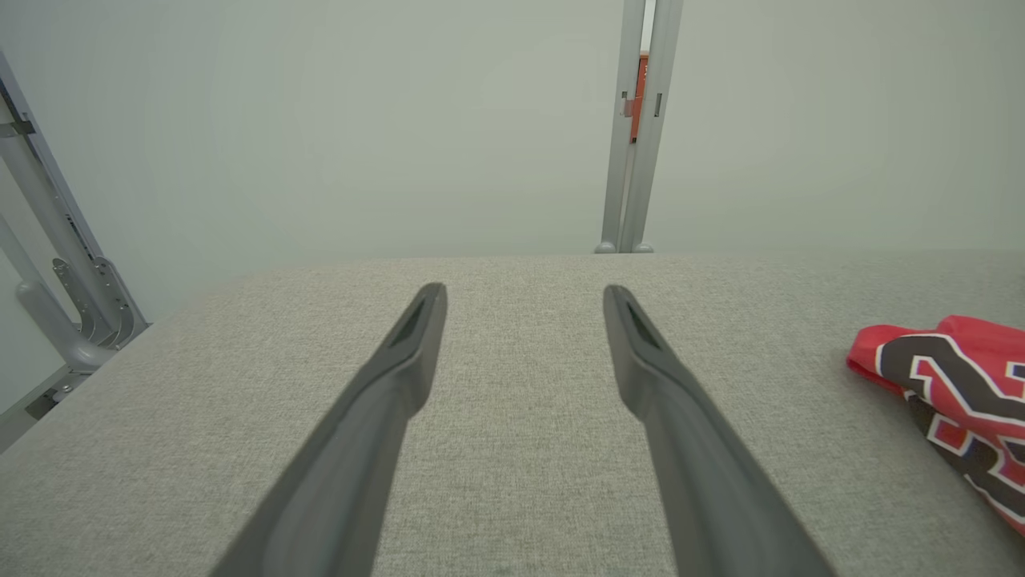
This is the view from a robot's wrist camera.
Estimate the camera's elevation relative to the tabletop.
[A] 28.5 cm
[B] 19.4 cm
[B]
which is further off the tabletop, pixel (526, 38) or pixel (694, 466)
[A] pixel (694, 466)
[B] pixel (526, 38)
[B]
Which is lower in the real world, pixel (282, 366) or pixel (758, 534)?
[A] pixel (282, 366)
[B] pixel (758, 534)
[A]
